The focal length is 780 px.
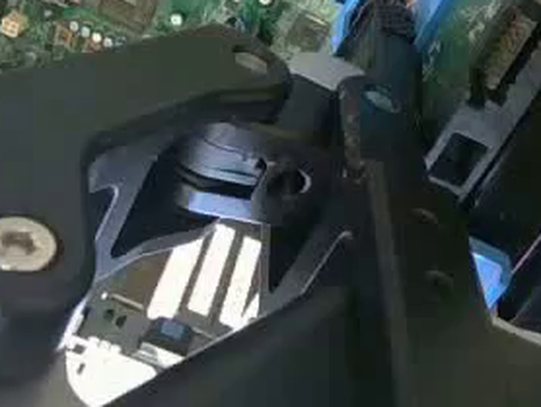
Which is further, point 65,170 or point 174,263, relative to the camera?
point 174,263

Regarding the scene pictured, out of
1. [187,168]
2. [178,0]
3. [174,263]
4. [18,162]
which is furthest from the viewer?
[174,263]

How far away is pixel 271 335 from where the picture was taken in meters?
0.08

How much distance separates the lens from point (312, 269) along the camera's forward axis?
0.10 meters

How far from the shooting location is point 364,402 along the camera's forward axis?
0.07 metres

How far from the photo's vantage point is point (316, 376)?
0.243 ft

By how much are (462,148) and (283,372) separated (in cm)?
6.5

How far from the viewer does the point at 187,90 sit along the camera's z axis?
3.88 inches

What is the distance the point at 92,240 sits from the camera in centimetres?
7.5

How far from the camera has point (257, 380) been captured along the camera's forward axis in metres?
0.07

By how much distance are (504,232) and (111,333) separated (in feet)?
1.18

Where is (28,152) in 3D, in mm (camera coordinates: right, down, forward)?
(-23, -5, 80)

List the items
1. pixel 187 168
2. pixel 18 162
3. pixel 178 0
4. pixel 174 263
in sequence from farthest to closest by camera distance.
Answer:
pixel 174 263 → pixel 178 0 → pixel 187 168 → pixel 18 162

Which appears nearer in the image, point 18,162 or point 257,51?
point 18,162

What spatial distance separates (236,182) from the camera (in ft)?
0.35

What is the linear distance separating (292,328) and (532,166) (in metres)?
0.06

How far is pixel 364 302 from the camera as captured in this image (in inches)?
3.16

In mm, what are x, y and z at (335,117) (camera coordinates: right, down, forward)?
(10, -13, 113)

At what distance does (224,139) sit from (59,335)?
40 mm

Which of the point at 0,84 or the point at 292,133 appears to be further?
the point at 292,133

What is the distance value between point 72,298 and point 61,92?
0.096ft

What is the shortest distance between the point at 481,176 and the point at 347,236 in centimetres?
4.0

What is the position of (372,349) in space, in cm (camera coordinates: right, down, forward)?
(1.0, 1.4, 7.4)
